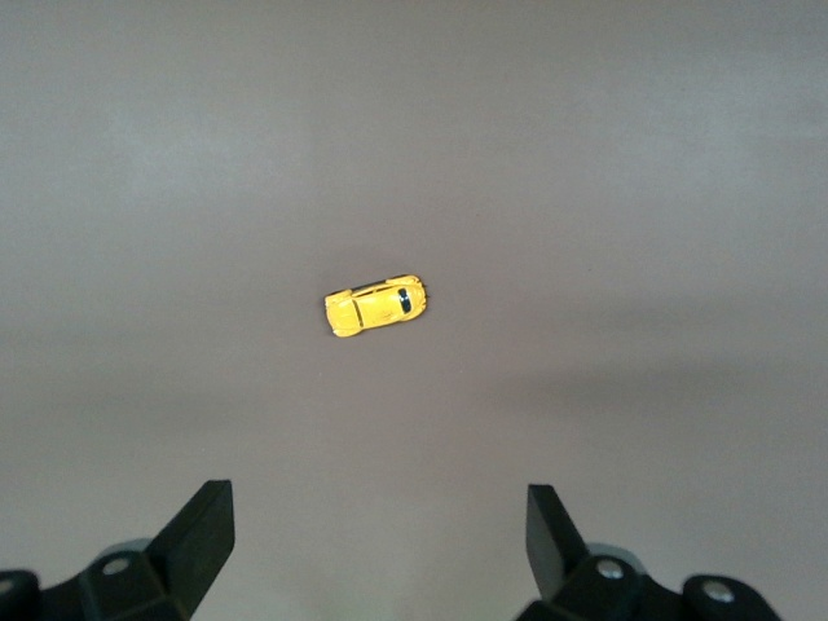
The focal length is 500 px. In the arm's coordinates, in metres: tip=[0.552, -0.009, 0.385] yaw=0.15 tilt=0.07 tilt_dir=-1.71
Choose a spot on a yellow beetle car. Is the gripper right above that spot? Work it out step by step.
Yellow beetle car: pixel (392, 300)
Spot straight below the gripper: (409, 308)
Error right in the picture ~ -0.017 m
Error up in the picture ~ 0.009 m
Picture right, in the arm's axes = (cos(yaw), sin(yaw)) = (cos(0.15), sin(0.15)) = (0.989, 0.149)
Picture up, in the arm's axes = (-sin(yaw), cos(yaw)) = (-0.149, 0.989)
Move = error right * picture right + error up * picture up = -0.017 * (0.989, 0.149) + 0.009 * (-0.149, 0.989) = (-0.018, 0.006) m
Target = tip + move = (0.552, -0.009) + (-0.018, 0.006) = (0.534, -0.003) m
Length of the move = sqrt((-0.018)**2 + 0.006**2) = 0.019 m
Lined up (within 0.02 m)? 0.019 < 0.02, so yes
